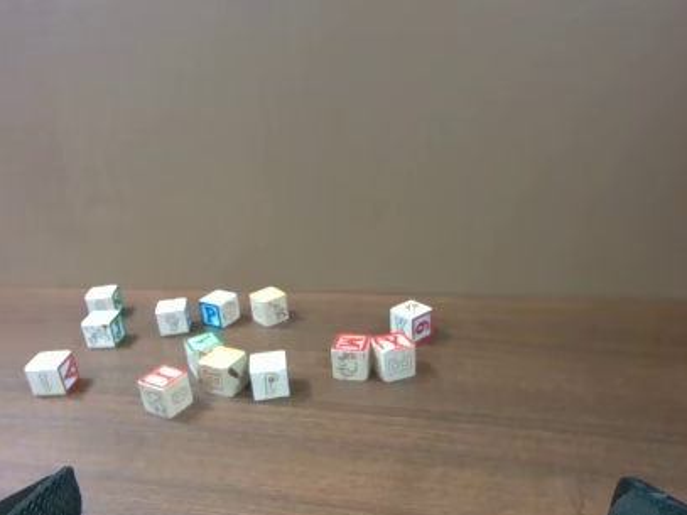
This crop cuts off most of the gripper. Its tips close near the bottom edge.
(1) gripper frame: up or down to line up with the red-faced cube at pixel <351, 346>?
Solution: It's down in the gripper's frame.
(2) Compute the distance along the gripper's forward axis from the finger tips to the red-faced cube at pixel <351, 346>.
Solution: That'd be 0.34 m.
